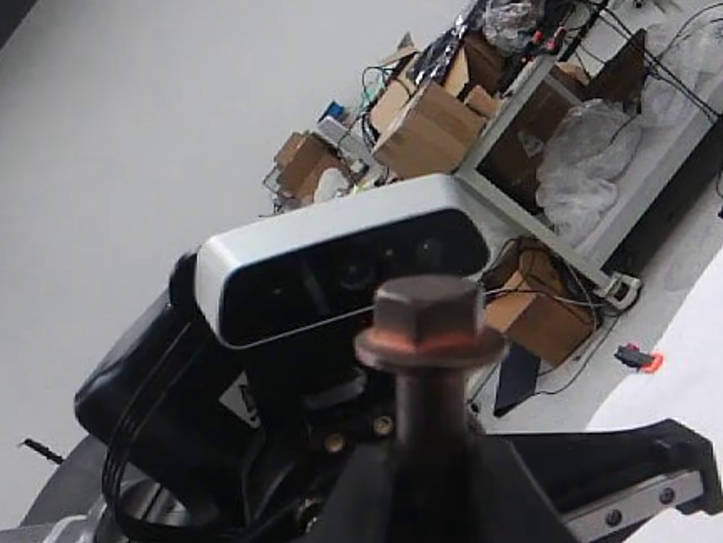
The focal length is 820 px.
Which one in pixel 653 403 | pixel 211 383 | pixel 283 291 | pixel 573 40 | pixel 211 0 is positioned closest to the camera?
pixel 283 291

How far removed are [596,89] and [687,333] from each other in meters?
2.22

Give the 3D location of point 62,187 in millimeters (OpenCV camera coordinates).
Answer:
(-1267, -357, 3623)

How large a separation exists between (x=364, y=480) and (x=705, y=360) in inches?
22.69

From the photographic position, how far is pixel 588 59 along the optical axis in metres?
3.02

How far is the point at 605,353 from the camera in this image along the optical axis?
227.9cm

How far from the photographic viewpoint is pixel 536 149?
2.70 metres

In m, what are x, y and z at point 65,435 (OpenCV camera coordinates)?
(-1.276, 0.709, 3.707)

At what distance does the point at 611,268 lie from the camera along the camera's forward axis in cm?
250.3

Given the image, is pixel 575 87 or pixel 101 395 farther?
pixel 575 87

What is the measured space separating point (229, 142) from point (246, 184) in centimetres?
19.6

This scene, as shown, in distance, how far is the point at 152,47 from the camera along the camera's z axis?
3621 millimetres

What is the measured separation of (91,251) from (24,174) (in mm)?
417

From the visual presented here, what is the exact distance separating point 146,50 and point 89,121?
1.268 ft

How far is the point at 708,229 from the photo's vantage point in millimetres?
2157

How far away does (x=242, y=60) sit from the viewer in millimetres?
3643

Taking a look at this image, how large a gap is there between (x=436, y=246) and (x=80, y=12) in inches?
148.35

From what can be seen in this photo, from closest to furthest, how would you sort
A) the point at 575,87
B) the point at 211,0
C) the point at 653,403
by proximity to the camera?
1. the point at 653,403
2. the point at 575,87
3. the point at 211,0

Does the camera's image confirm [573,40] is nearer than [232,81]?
Yes

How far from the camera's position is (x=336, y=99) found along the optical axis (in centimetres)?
367.8

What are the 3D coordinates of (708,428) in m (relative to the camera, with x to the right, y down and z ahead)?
(0.246, 0.111, 0.566)

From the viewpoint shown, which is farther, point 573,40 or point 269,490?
point 573,40

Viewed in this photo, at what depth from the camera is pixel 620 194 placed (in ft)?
7.98
